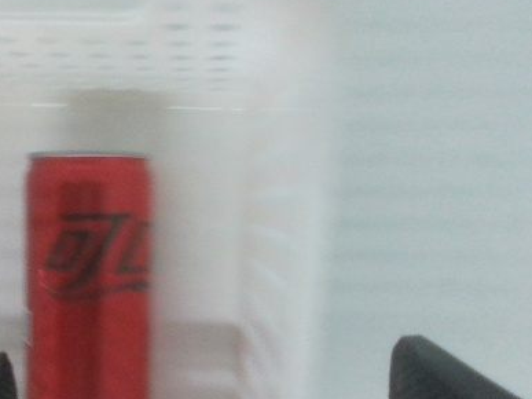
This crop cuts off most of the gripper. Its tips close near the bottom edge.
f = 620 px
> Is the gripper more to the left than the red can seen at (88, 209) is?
nope
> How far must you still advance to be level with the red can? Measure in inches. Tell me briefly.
The red can: 5.0 inches.
